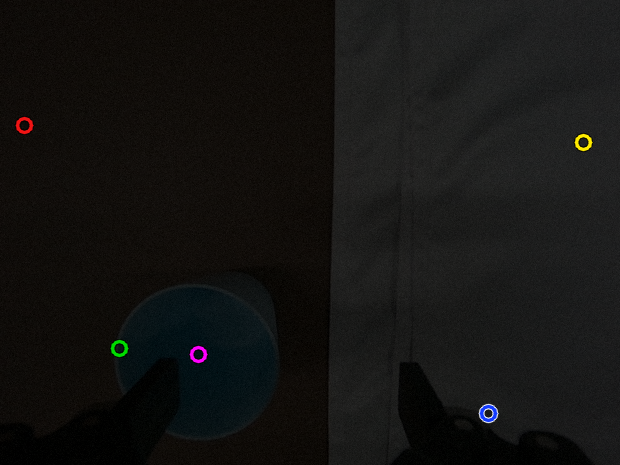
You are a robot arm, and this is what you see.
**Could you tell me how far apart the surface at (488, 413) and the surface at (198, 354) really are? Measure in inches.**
8.0 in

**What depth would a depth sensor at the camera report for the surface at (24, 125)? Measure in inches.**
9.5 in

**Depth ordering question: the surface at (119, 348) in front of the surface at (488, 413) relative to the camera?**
yes

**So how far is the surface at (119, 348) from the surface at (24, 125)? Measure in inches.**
6.7 in

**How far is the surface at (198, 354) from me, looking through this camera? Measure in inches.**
9.5 in

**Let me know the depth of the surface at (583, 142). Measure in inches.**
9.6 in

